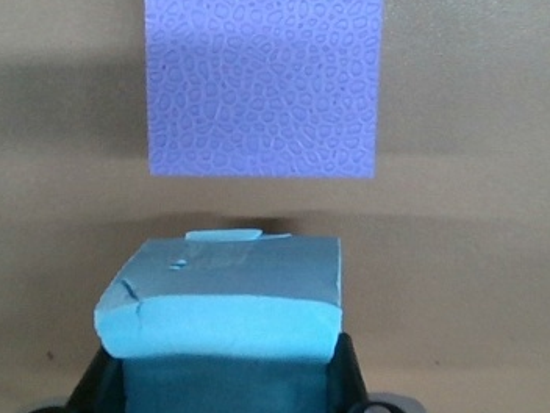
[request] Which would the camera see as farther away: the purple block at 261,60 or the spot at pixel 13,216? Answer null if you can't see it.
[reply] The spot at pixel 13,216.
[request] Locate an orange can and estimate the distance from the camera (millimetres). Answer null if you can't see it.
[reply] null
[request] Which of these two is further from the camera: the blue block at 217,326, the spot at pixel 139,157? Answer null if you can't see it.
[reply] The spot at pixel 139,157.
